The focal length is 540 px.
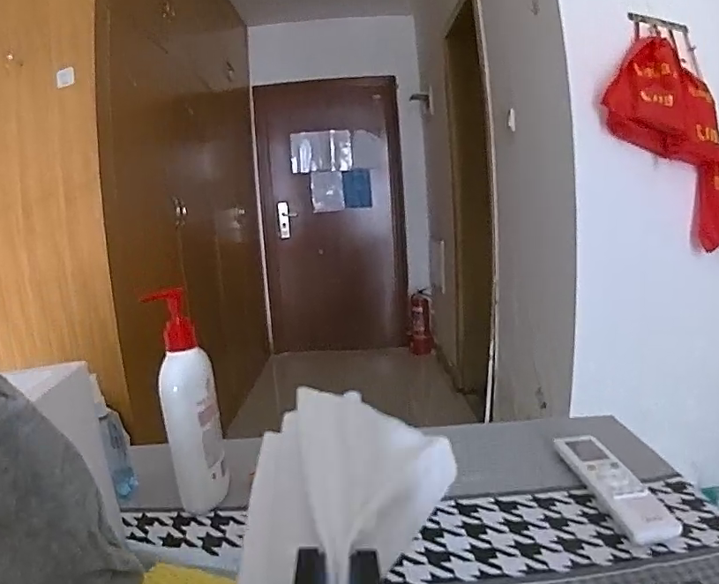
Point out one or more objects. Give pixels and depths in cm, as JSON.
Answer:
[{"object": "remote", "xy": [617, 487], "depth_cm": 40.9}, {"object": "white tissue", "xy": [343, 469], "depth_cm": 14.4}]

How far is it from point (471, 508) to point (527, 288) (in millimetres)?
1421

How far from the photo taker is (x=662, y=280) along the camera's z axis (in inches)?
52.67

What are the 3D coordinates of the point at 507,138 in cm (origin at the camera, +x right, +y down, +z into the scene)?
(53.1, -58.0, 187.7)

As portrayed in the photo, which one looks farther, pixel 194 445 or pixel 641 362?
pixel 641 362

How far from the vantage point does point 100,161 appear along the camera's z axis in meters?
1.400

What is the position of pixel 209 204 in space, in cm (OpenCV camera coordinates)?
(-72.0, -45.2, 257.5)

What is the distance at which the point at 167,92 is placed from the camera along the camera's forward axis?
2.005 m

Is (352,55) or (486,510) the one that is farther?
(352,55)

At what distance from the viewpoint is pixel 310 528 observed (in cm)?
12.6

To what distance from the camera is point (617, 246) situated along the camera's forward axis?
4.359ft

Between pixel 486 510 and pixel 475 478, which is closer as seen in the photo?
pixel 486 510

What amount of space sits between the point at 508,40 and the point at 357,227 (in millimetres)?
2320

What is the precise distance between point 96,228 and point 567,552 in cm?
145.1

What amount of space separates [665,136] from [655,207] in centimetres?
20.5

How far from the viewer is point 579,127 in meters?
1.290

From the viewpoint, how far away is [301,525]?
0.129 metres

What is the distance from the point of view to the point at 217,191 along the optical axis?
2.769m
